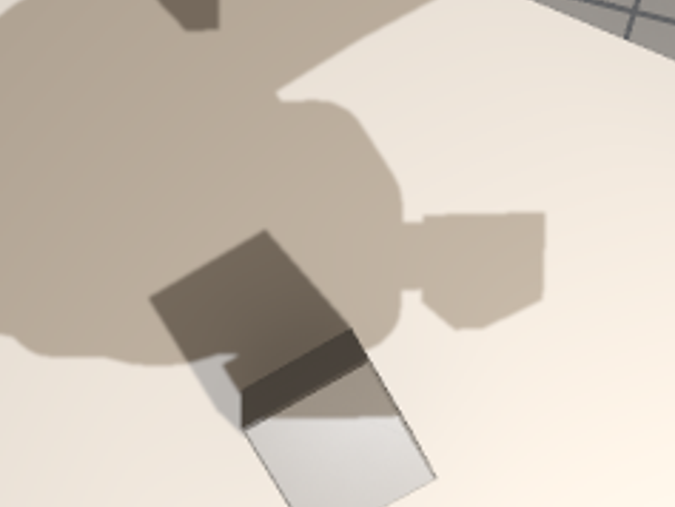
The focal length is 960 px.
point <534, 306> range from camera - 26.8 centimetres
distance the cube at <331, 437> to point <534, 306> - 7.2 centimetres
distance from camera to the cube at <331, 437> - 23.1 centimetres
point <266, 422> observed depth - 22.9 centimetres
